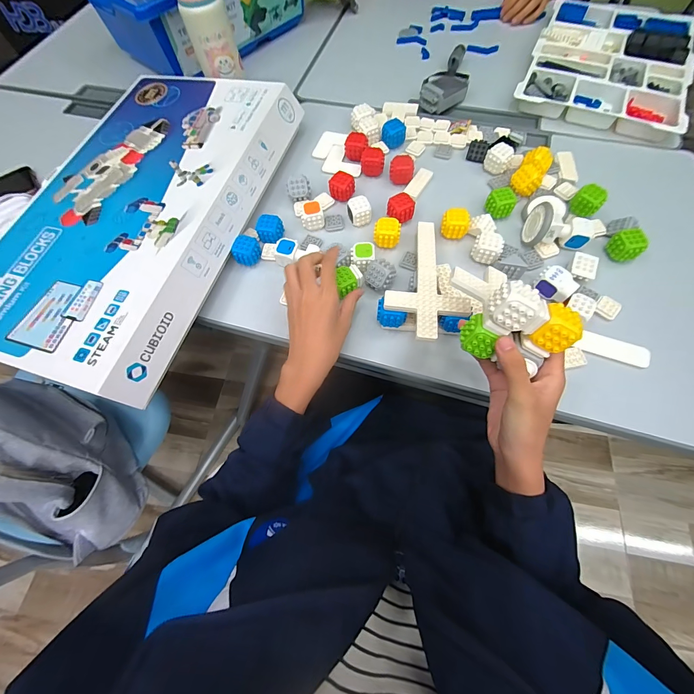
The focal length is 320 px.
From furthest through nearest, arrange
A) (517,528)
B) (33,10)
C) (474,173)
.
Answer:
(33,10)
(474,173)
(517,528)

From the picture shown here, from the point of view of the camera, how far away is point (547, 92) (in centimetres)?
58.4

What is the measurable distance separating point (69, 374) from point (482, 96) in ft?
2.625

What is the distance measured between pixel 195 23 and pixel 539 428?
756mm

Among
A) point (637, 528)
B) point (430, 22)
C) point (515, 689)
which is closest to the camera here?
point (515, 689)

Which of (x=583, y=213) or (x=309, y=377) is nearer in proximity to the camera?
(x=309, y=377)

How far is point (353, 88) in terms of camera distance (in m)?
0.659

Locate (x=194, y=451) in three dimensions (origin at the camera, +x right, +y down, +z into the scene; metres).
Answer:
(-0.477, 0.326, 1.002)

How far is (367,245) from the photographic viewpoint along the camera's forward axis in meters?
0.450

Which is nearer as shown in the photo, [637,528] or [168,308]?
[168,308]

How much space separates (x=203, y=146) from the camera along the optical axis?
0.495 meters

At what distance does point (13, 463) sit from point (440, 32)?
1.096 meters

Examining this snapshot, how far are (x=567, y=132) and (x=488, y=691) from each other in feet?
2.505

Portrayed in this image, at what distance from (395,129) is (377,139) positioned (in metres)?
0.033

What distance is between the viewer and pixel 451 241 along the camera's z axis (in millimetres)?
482

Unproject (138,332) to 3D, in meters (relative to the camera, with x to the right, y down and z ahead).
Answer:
(-0.241, -0.016, 0.370)

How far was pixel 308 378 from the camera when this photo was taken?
1.192 ft

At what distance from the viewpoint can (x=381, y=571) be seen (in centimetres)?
21.2

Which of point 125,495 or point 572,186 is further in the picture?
point 125,495

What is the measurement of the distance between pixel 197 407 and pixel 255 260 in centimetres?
72.8

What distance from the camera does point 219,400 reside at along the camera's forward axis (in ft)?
3.451

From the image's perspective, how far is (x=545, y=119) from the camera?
57.6 centimetres

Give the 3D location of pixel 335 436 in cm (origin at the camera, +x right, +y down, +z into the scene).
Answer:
(-1.9, 14.4, 51.6)
